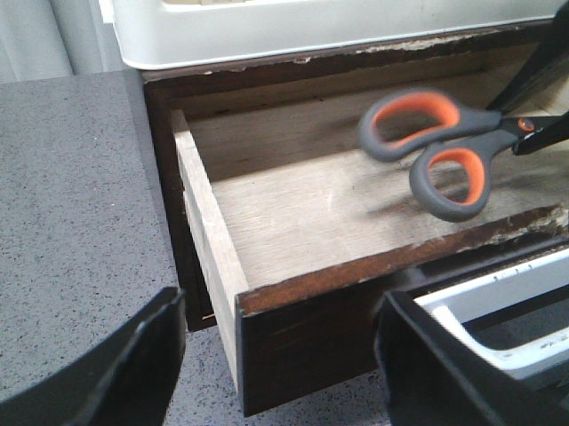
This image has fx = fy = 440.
The side of the gripper that the scissors is on is the right.
The left/right gap between the gripper fingers and the drawer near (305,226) measures 1.5cm to the right.
The up/down offset of the scissors from the tool axis, in the tool frame, is 1.6cm up.
Ignoring sideways offset, the scissors are ahead of the fingertips along the gripper's pointing direction by 15.6cm.
Along the gripper's pointing direction, the drawer lies ahead of the fingertips by 14.7cm.
